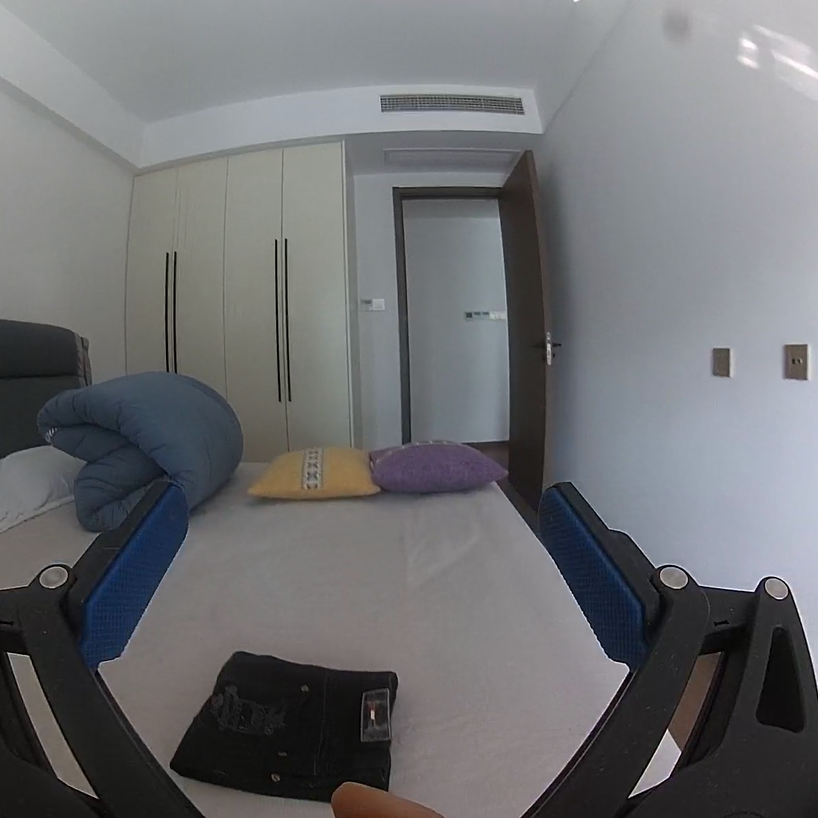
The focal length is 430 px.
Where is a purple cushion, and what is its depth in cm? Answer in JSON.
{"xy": [418, 465], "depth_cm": 152.6}
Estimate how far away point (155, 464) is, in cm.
124.9
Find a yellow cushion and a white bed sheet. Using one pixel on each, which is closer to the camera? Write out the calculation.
Yellow cushion: pixel (314, 471), depth: about 156.7 cm
White bed sheet: pixel (441, 590), depth: about 87.0 cm
Comparison: 87.0 < 156.7
Closer: white bed sheet
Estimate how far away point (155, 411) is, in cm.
133.9
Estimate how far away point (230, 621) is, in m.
0.781
